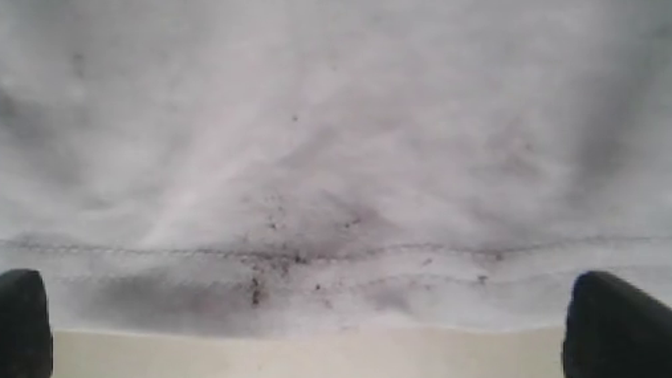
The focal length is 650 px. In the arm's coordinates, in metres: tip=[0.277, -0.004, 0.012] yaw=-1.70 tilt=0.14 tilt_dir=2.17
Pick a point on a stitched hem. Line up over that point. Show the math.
Stitched hem: pixel (309, 261)
Where the gripper would land: (313, 242)
Error right in the picture ≈ 0.000 m
Error up in the picture ≈ -0.005 m
Picture right, in the arm's axes = (cos(yaw), sin(yaw)) = (cos(-1.70), sin(-1.70)) = (-0.129, -0.992)
Picture up, in the arm's axes = (-sin(yaw), cos(yaw)) = (0.992, -0.129)
Move = error right * picture right + error up * picture up = 0.000 * (-0.129, -0.992) + (-0.005) * (0.992, -0.129) = (-0.005, 0.001) m
New position = tip + move = (0.277, -0.004) + (-0.005, 0.001) = (0.272, -0.003) m
Length of the move = sqrt((-0.005)^2 + 0.001^2) = 0.005 m
Lined up before moving (within 0.02 m)? 0.005 < 0.02, so yes
